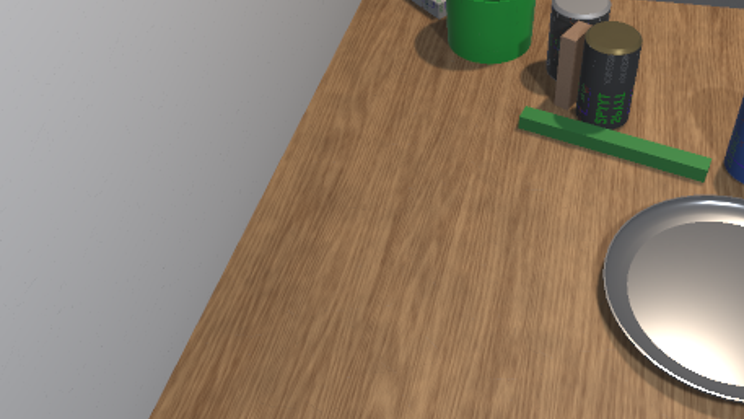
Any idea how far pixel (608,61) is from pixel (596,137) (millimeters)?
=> 94 millimetres
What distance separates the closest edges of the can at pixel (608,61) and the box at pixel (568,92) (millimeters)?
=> 7 millimetres
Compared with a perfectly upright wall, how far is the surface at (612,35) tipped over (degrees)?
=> 90°
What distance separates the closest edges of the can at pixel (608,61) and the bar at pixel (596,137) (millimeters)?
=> 10 millimetres
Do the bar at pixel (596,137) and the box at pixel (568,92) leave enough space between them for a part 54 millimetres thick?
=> No
